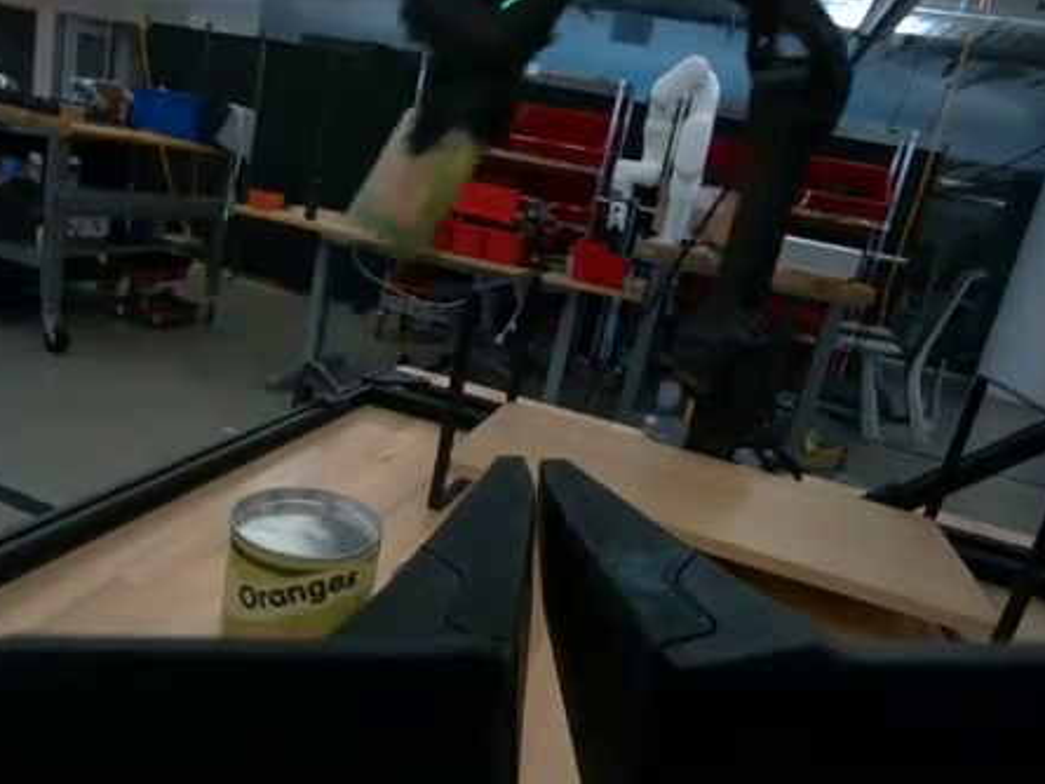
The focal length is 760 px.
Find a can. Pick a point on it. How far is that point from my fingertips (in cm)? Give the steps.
Where the fingertips would meet: at (547, 502), depth ≈ 11.0 cm
Can: at (308, 534), depth ≈ 33.2 cm
Ahead = object depth - fingertip depth = 33.2 - 11.0 = 22.2 cm
Right of the fingertips ≈ -8.4 cm
Down from the fingertips ≈ 5.3 cm
Distance = √(ahead² + right² + down²) = √(22.2² + (-8.4)² + 5.3²) = 24.3 cm
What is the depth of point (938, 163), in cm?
438.4
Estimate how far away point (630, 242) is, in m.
3.014
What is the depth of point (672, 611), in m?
0.064
